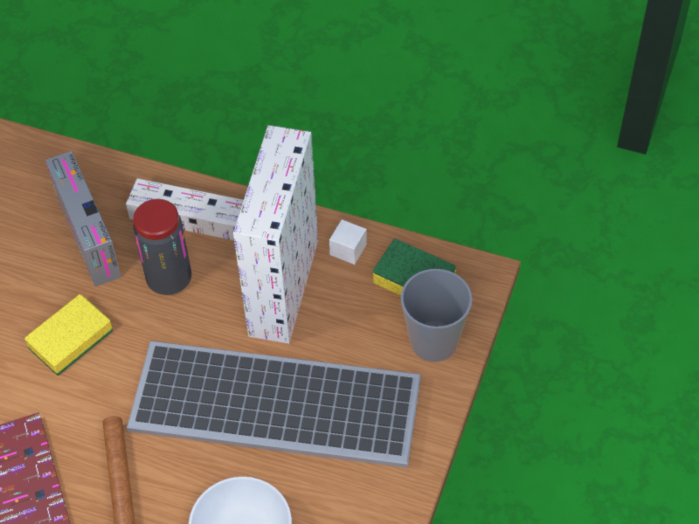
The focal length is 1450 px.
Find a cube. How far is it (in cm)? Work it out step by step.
Location: (348, 242)
Edges: (341, 259), (354, 225)
Size in the image = √((354 - 341)² + (259 - 225)²) = 36 px
Actual size ≈ 5.0 cm
Depth = focal length × actual size / size in the image = 1450 × 5.0 / 36 = 201.4 cm
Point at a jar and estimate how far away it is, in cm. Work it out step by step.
Location: (162, 246)
Edges: (138, 251), (186, 242)
Size in the image = √((186 - 138)² + (251 - 242)²) = 49 px
Actual size ≈ 6.2 cm
Depth = focal length × actual size / size in the image = 1450 × 6.2 / 49 = 183.5 cm
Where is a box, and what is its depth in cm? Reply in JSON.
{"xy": [277, 233], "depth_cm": 171.6}
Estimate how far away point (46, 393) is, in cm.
187.0
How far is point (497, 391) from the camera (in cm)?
275.8
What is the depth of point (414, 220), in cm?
299.0
